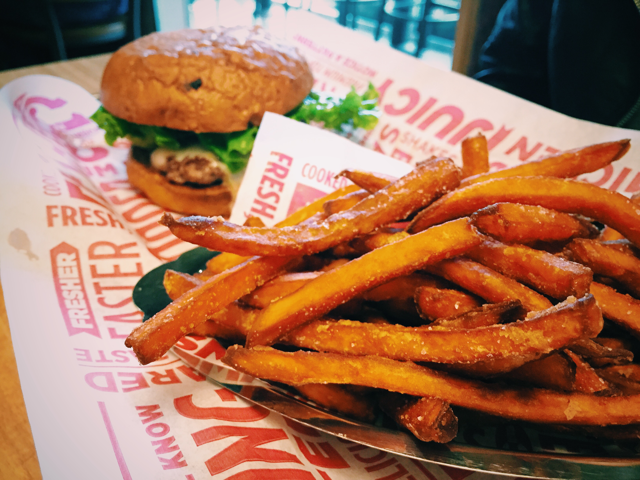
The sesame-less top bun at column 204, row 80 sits 252mm from the camera.
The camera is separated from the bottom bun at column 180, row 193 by 263mm.
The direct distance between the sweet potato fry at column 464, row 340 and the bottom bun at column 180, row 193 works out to 180mm.
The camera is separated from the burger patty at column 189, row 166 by 265mm.
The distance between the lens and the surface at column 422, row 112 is 256mm.
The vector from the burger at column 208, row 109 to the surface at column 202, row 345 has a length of 131mm.
